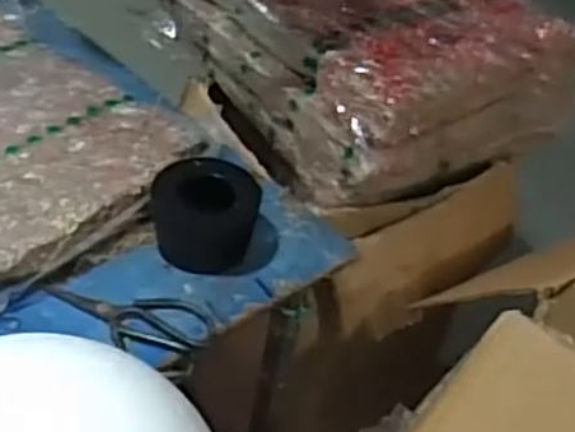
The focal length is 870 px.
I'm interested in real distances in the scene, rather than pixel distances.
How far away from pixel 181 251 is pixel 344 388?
650mm

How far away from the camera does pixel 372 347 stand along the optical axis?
149.7cm

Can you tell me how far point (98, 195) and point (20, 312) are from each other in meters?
0.162

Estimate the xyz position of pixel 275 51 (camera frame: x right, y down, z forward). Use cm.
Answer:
(-2.0, -22.3, 117.6)

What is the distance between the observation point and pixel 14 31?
4.098 feet

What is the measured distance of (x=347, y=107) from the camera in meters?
1.039

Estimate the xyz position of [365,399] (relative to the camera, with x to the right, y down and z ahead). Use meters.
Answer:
(0.128, 0.311, 1.490)

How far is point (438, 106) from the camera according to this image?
105.8 centimetres

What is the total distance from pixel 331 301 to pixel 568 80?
41.9cm

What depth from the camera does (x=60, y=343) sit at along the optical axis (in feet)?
1.317

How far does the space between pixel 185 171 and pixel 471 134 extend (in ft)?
1.445

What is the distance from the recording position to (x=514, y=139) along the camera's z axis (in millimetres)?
1216

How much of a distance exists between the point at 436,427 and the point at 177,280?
12.24 inches

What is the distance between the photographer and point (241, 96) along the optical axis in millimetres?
1271

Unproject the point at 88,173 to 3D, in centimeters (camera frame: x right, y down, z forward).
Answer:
(-22.9, -4.8, 96.9)

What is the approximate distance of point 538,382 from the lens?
886mm

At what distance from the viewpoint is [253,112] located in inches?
48.65
